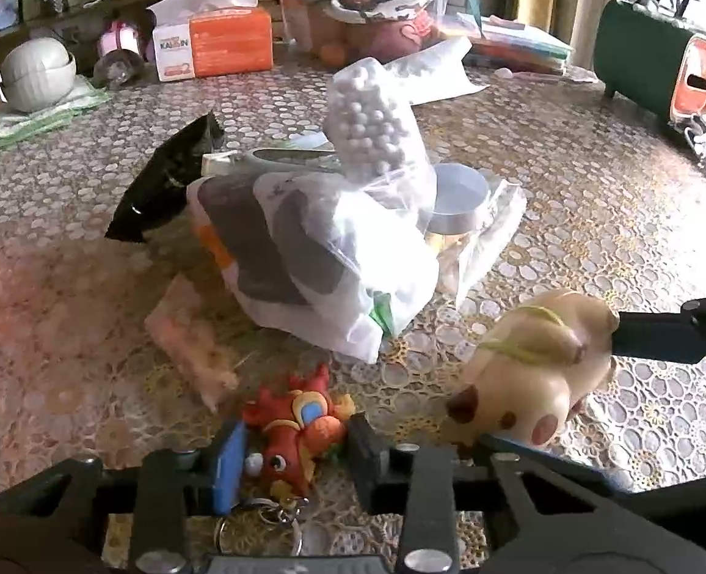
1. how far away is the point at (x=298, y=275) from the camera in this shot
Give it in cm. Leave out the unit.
16
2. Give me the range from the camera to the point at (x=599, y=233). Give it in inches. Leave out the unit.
11
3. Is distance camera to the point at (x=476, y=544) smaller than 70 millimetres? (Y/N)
N
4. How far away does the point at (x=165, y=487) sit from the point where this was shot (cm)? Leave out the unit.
8
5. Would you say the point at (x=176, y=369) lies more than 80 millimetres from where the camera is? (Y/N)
Y
